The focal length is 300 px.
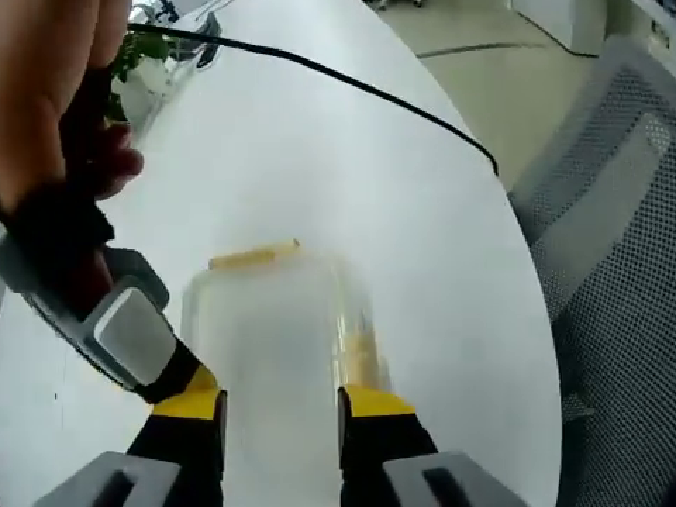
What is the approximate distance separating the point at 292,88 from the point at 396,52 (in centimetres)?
16.6

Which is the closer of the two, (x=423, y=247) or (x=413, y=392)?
(x=413, y=392)

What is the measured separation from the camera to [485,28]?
1.589m

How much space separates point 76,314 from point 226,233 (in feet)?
0.810

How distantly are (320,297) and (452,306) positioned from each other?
0.104 meters

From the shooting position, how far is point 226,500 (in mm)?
173

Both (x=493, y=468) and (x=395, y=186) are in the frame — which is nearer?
(x=493, y=468)

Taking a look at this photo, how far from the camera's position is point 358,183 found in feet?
0.902

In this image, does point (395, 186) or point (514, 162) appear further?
point (514, 162)

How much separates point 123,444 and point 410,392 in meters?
0.310

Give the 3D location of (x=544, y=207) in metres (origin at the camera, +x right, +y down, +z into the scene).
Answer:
(0.171, -0.036, 0.199)

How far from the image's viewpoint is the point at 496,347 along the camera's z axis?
0.597 feet

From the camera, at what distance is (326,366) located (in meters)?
0.211

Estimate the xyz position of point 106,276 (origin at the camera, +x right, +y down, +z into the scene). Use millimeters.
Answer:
(-70, 7, 70)

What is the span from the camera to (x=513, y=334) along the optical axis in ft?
0.595

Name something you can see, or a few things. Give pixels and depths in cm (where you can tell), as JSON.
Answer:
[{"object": "yellow latch", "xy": [254, 255], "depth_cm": 27.3}, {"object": "clear plastic food container", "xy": [275, 376]}]

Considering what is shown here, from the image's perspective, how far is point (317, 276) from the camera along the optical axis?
246 millimetres

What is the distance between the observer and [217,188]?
333 mm
